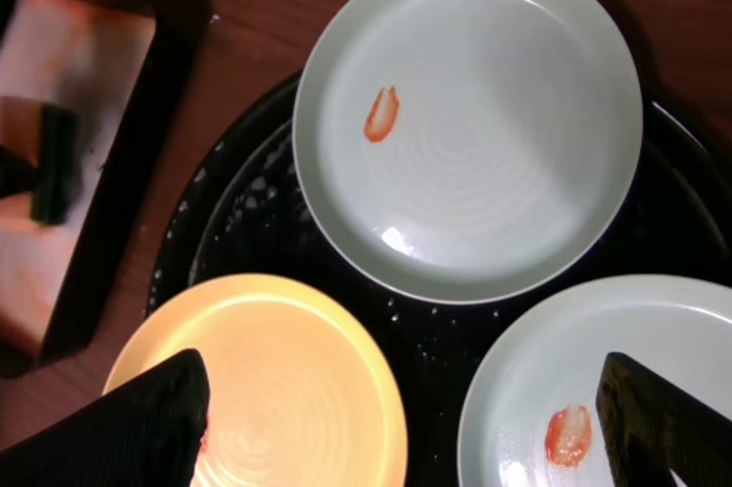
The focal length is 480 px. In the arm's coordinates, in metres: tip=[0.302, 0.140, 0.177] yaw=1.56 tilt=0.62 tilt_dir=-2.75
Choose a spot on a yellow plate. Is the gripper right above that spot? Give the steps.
Yellow plate: pixel (304, 412)
Where the gripper would land: (488, 324)
Offset right in the image: about -0.106 m
Offset up in the image: about -0.053 m
Image right, in the arm's axes = (cos(yaw), sin(yaw)) = (cos(1.56), sin(1.56)) = (0.011, 1.000)
Image up, in the arm's axes = (-sin(yaw), cos(yaw)) = (-1.000, 0.011)
Move = offset right * image right + offset up * image up = -0.106 * (0.011, 1.000) + (-0.053) * (-1.000, 0.011) = (0.052, -0.107) m
New position = tip + move = (0.302, 0.140) + (0.052, -0.107) = (0.354, 0.033) m
Length of the move = sqrt(0.052^2 + (-0.107)^2) = 0.119 m
Lined up (within 0.02 m)? 0.119 >= 0.02, so no
